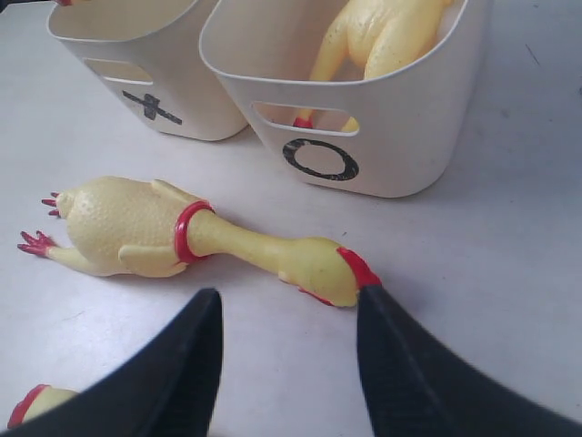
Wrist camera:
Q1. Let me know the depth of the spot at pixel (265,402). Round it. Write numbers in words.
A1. thirty-two centimetres

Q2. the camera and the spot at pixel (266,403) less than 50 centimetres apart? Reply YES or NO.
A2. YES

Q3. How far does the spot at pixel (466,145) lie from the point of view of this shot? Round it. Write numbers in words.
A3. thirty-seven centimetres

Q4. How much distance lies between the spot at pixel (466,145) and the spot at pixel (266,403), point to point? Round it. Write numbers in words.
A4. twenty-five centimetres

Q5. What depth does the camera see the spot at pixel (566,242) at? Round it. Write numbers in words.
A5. thirty-one centimetres

